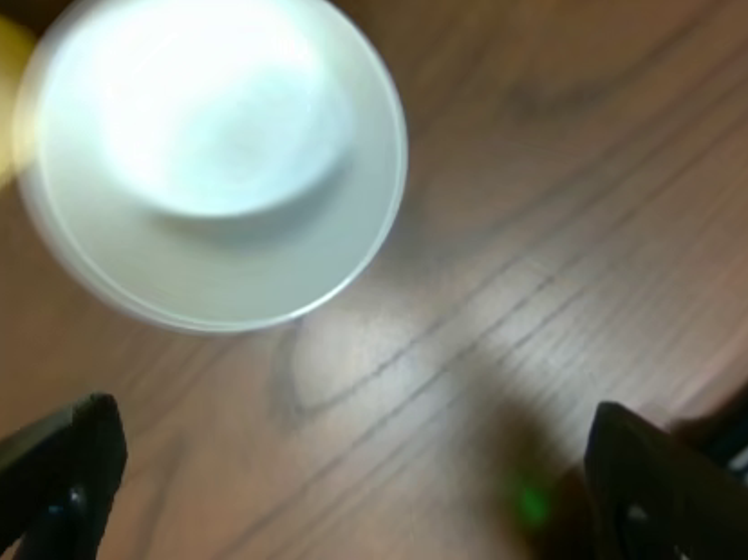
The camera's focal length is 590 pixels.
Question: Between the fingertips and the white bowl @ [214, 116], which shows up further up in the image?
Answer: the white bowl @ [214, 116]

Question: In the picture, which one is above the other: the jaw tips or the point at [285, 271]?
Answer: the point at [285, 271]

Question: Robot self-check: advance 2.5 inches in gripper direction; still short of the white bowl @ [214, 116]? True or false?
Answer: true

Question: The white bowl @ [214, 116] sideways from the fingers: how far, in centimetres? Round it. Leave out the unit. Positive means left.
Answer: 5

